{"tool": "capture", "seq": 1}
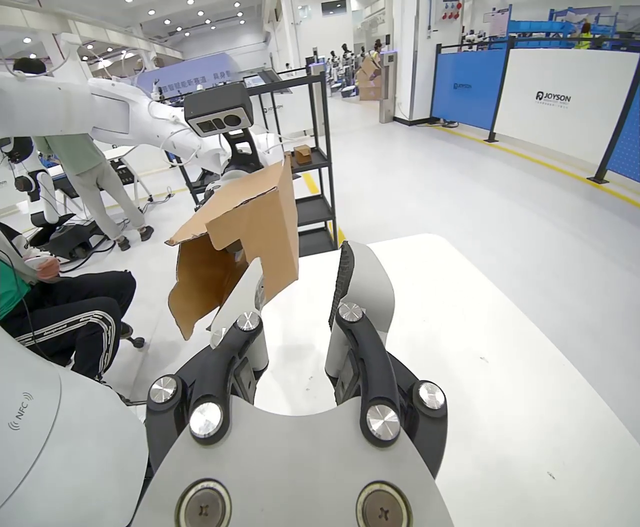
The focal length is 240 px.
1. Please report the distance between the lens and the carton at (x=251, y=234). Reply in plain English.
Roughly 0.17 meters.
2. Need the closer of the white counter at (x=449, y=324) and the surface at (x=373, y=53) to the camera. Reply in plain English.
The white counter at (x=449, y=324) sits closer.
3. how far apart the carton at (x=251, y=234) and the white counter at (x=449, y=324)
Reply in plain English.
Estimated: 0.46 meters.
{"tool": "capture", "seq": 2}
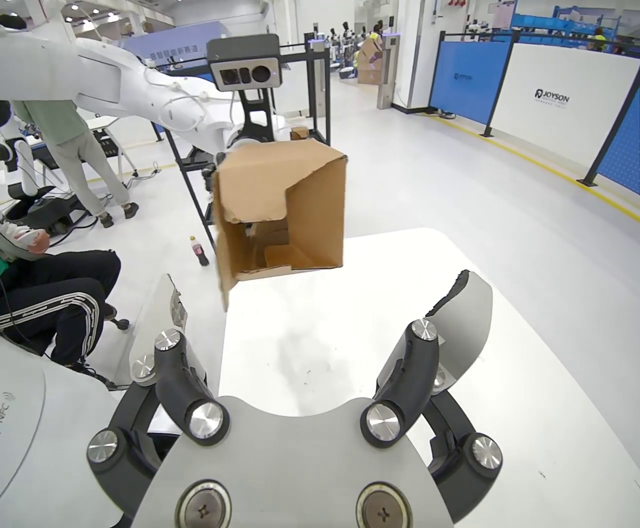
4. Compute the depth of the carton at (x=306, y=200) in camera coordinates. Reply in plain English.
Estimated at 0.17 meters.
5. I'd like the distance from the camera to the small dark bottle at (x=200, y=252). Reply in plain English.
Approximately 1.66 meters.
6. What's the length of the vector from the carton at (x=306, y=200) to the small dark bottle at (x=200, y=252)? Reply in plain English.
My estimate is 1.65 meters.
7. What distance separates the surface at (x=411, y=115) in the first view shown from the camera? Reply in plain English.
Estimated at 3.77 meters.
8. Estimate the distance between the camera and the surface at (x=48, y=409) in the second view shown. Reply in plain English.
Somewhere near 0.24 meters.
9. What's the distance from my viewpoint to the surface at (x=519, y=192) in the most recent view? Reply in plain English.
The depth is 1.96 meters.
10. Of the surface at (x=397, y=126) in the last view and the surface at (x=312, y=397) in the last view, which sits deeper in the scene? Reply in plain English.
That would be the surface at (x=397, y=126) in the last view.
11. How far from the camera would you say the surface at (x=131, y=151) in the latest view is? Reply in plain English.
About 3.67 meters from the camera.
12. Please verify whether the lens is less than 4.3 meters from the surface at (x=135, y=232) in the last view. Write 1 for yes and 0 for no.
1
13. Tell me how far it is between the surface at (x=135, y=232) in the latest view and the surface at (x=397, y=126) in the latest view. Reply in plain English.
It comes to 3.65 meters.
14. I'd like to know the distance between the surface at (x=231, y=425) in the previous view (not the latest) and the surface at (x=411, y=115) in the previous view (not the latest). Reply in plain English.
Best guess: 4.82 meters.
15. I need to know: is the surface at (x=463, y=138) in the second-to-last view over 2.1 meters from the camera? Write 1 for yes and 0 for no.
1
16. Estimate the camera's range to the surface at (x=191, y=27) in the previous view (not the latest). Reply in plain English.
Roughly 4.46 meters.
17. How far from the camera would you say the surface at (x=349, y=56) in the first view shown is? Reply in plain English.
Somewhere near 4.67 meters.
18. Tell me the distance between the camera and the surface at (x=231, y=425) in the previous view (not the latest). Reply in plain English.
0.06 meters.
